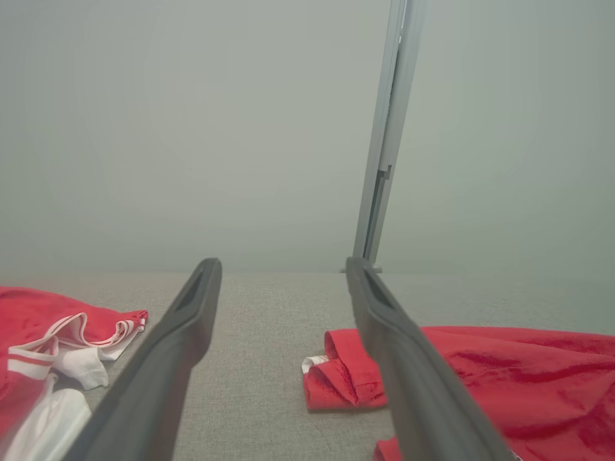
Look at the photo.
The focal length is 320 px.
1. how far between the point at (385, 199) and the garment located at (520, 378)
Answer in a sentence.
From the point at (385, 199) to the garment located at (520, 378) it is 55.4 centimeters.
2. Which object has the greater depth, the point at (68, 84) or the garment located at (520, 378)? Answer in a sentence.
Of the point at (68, 84) and the garment located at (520, 378), the camera is farther from the point at (68, 84).
3. Tell me the distance between the point at (68, 84) and the point at (528, 63). Answer in a sentence.
The point at (528, 63) lies at a distance from the point at (68, 84) of about 95.5 centimeters.
4. Estimate the distance from the camera to the point at (528, 63). Answer in a sentence.
The z-distance from the camera to the point at (528, 63) is 70.8 centimeters.
5. Need the farther of the point at (423, 63) and the point at (385, 199) from the camera. Answer in a sentence.
Comparing the point at (423, 63) with the point at (385, 199), the object at greater depth is the point at (385, 199).
